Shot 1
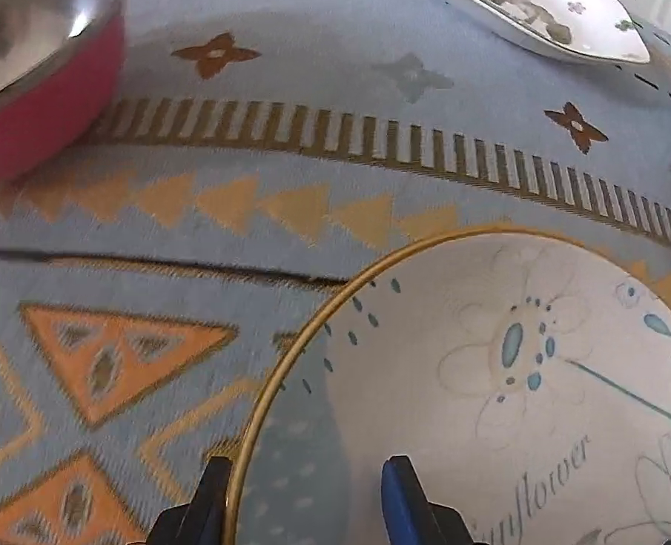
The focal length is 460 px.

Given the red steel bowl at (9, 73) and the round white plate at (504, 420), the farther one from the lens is the red steel bowl.
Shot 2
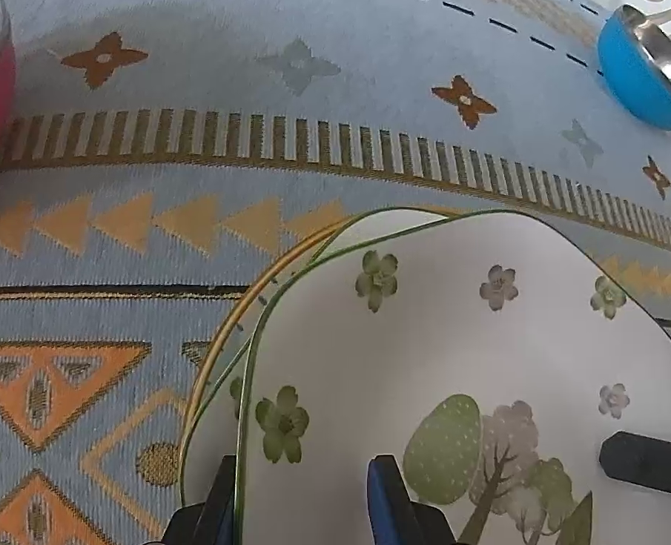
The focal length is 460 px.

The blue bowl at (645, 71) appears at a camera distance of 0.27 meters.
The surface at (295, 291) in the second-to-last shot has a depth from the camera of 0.16 meters.
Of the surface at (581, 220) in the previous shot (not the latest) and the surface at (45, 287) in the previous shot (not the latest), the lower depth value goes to the surface at (45, 287) in the previous shot (not the latest).
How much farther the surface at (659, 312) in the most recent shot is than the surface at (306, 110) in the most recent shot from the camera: 0.04 meters.
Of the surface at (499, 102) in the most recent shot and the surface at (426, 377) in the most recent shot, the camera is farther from the surface at (499, 102) in the most recent shot.
